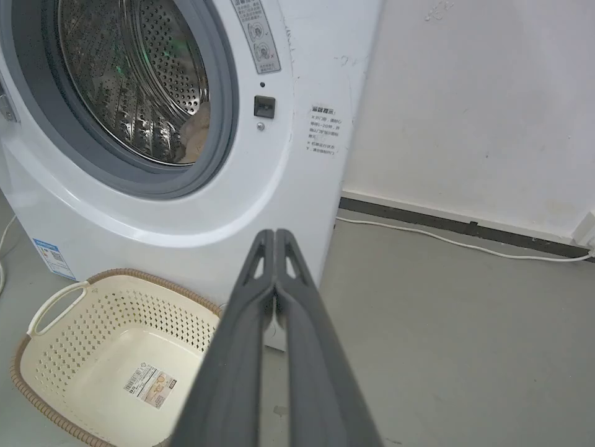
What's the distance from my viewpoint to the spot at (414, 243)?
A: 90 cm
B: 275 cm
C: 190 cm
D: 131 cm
A
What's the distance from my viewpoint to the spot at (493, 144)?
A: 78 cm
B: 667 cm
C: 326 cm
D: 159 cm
A
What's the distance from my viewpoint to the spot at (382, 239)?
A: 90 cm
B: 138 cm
A
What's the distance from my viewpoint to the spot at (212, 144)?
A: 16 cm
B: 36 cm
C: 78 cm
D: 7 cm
B
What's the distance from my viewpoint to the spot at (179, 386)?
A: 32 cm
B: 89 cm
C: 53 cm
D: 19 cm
C
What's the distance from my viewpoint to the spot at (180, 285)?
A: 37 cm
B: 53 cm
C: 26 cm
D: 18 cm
B
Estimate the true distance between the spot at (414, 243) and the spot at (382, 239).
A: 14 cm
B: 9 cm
B
